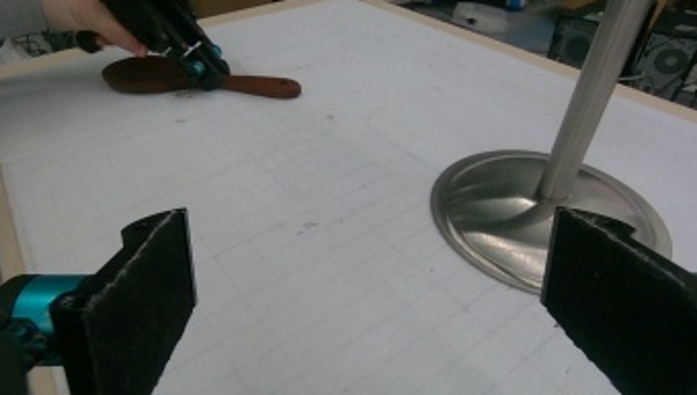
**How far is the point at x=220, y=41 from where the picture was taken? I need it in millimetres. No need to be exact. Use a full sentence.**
Relative to the camera, the point at x=220, y=41 sits at a depth of 556 mm.

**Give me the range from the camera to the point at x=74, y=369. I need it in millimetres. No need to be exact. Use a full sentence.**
The estimated depth of the point at x=74, y=369 from the camera is 60 mm.

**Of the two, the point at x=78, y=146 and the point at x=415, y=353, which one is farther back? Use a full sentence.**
Checking the point at x=78, y=146 against the point at x=415, y=353, the farther from the camera turns out to be the point at x=78, y=146.

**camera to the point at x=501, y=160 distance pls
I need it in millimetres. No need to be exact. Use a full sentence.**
The depth of the point at x=501, y=160 is 347 mm.

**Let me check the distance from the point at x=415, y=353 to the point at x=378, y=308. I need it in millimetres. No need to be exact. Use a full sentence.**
The point at x=415, y=353 and the point at x=378, y=308 sit about 32 mm from each other.

